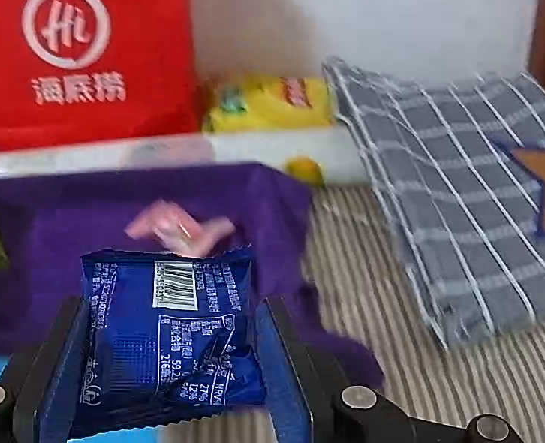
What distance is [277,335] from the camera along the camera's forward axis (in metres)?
0.107

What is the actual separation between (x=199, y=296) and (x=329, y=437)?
5.8cm

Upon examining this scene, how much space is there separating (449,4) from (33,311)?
1.790ft

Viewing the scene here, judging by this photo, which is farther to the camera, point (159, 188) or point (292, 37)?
point (292, 37)

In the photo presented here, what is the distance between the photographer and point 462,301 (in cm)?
28.7

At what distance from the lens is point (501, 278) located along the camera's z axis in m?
0.305

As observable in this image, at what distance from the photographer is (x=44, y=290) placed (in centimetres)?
30.9

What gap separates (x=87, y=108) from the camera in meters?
0.411

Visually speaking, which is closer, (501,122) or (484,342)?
(484,342)

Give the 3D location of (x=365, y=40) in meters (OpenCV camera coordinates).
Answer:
(0.118, -0.210, 0.515)

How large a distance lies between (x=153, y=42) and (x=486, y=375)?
37.3 cm

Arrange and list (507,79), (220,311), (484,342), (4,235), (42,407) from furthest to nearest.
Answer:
(507,79) > (4,235) > (484,342) > (220,311) > (42,407)

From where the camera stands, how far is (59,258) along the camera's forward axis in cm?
33.4

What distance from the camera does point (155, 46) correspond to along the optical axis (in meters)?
0.380

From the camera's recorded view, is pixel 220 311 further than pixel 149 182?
No

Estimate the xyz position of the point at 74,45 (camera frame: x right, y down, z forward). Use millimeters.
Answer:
(-175, -161, 371)

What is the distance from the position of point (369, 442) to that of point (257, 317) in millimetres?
54

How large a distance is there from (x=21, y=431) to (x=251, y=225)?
0.289 m

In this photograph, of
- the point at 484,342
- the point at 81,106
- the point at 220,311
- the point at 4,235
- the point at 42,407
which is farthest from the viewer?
the point at 81,106

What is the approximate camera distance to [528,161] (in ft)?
1.334

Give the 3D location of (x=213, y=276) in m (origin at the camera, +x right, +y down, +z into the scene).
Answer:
(-0.017, 0.016, 0.131)

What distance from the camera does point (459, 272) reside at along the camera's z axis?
302 millimetres

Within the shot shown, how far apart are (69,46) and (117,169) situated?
0.412 ft
